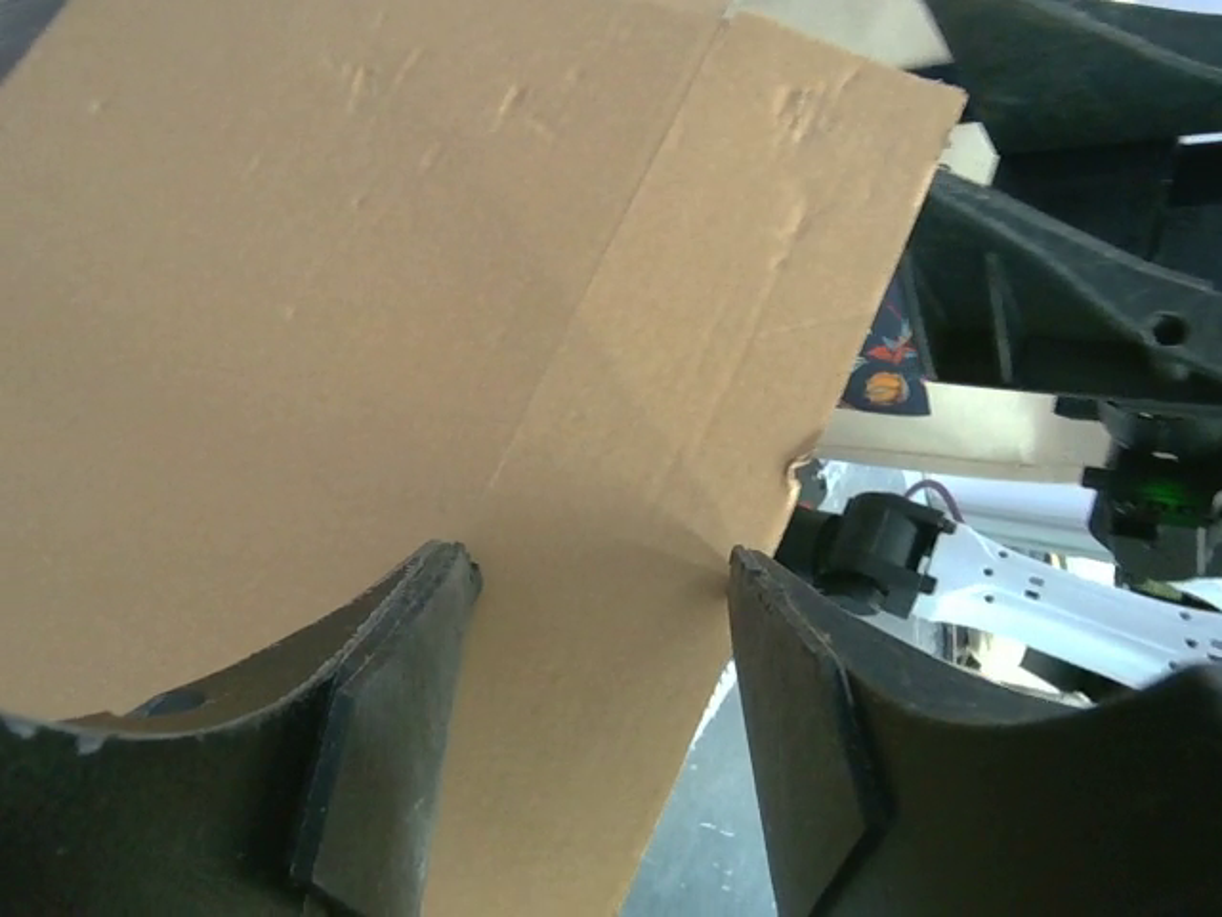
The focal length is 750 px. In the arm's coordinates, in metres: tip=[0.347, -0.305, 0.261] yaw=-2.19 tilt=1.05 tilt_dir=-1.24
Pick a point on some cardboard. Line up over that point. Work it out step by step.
Cardboard: at (516, 277)
Where the gripper would land: (564, 547)
Offset right in the picture ≈ 0.007 m (measured parallel to the ground, though from here the point appears left of the landing spot)
Offset up in the picture ≈ 0.058 m
Picture right, in the arm's axes = (cos(yaw), sin(yaw)) = (cos(-2.19), sin(-2.19)) = (-0.580, -0.814)
Picture up, in the arm's axes = (-sin(yaw), cos(yaw)) = (0.814, -0.580)
Move = offset right · picture right + offset up · picture up = 0.007 · (-0.580, -0.814) + 0.058 · (0.814, -0.580) = (0.043, -0.039) m
Target = tip + move = (0.347, -0.305) + (0.043, -0.039) = (0.390, -0.344) m
Distance to move = √(0.043² + (-0.039)²) = 0.058 m
Already lined up (within 0.02 m)? 0.058 ≥ 0.02, so no
